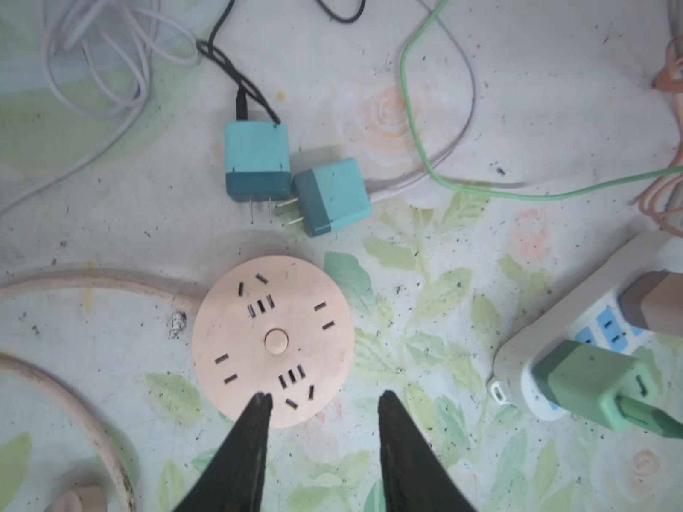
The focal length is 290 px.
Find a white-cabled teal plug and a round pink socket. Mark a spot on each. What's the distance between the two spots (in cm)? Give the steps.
White-cabled teal plug: pixel (331, 197), depth: about 18.9 cm
Round pink socket: pixel (274, 341), depth: about 17.9 cm
Gap in the image plane: about 9.3 cm
Depth gap = 18.9 - 17.9 = 1.0 cm
Straight-line distance = sqrt(gap in the image plane^2 + depth gap^2) = sqrt(9.3^2 + 1.0^2) = 9.4 cm
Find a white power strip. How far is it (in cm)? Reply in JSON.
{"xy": [515, 359], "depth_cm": 21.8}
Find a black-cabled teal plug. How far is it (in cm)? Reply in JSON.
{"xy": [258, 159], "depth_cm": 18.2}
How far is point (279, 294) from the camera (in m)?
0.181
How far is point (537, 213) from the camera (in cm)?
24.6
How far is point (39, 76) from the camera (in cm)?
18.7
